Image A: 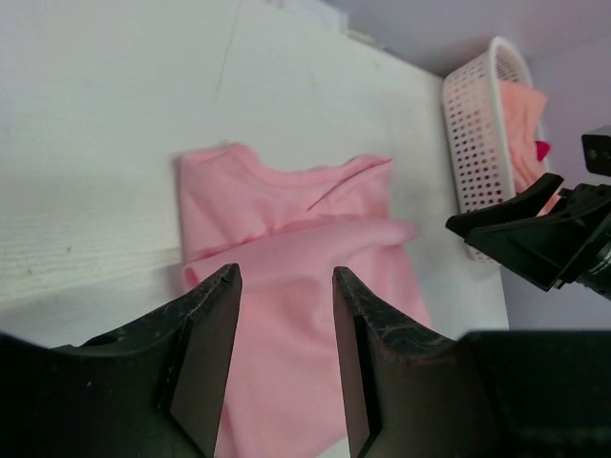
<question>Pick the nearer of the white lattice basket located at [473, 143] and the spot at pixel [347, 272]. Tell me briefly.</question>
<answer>It's the spot at pixel [347, 272].</answer>
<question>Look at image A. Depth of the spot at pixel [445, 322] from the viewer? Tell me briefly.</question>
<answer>It's roughly 0.500 meters from the lens.</answer>
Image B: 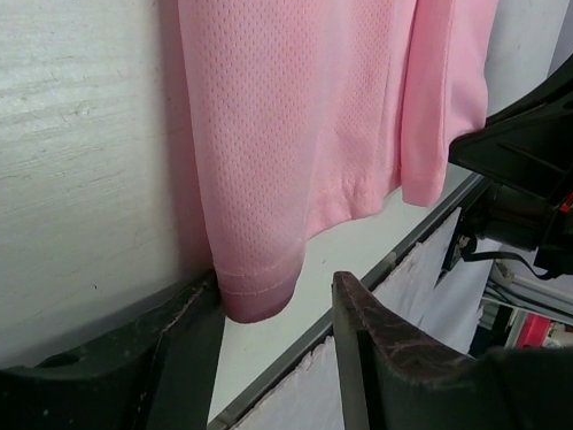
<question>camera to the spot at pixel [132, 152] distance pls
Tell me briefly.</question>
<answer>About 0.110 meters from the camera.</answer>
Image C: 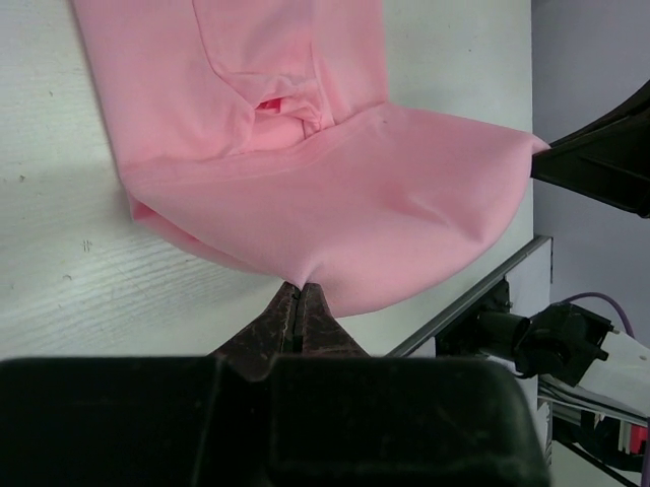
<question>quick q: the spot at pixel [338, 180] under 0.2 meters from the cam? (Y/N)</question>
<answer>N</answer>
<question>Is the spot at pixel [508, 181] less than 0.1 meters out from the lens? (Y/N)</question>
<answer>N</answer>
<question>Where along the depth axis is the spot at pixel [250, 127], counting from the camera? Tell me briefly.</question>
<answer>It's about 0.270 meters away.</answer>
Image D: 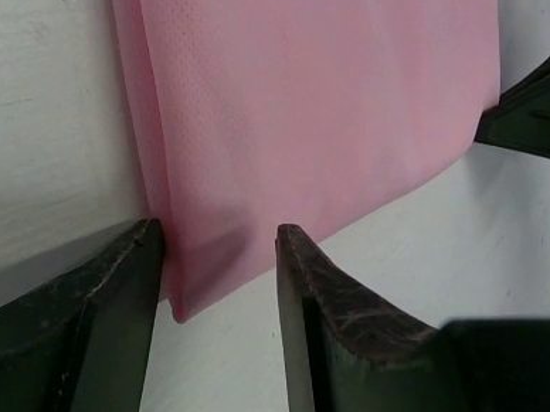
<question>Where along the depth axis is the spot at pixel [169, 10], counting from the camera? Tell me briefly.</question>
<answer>Estimated at 0.135 meters.</answer>
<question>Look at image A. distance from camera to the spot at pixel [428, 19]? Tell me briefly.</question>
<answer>It's 0.480 meters away.</answer>
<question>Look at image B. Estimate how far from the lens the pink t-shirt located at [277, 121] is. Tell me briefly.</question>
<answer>Looks like 0.121 meters.</answer>
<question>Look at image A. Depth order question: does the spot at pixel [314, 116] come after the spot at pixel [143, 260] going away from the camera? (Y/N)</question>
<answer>Y</answer>
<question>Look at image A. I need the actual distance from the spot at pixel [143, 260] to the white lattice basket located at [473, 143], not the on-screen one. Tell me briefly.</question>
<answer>Just about 0.485 meters.</answer>
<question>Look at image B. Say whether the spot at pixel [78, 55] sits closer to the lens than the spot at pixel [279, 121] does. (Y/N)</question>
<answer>Y</answer>
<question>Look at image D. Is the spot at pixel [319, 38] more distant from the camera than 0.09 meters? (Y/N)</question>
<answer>Y</answer>
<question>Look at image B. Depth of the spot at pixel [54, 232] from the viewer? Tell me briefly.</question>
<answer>The depth is 0.100 meters.</answer>
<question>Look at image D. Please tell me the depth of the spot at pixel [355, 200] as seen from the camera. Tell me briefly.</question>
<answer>Around 0.213 meters.</answer>
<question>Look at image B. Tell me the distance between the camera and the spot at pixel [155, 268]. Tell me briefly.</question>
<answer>Approximately 0.128 meters.</answer>
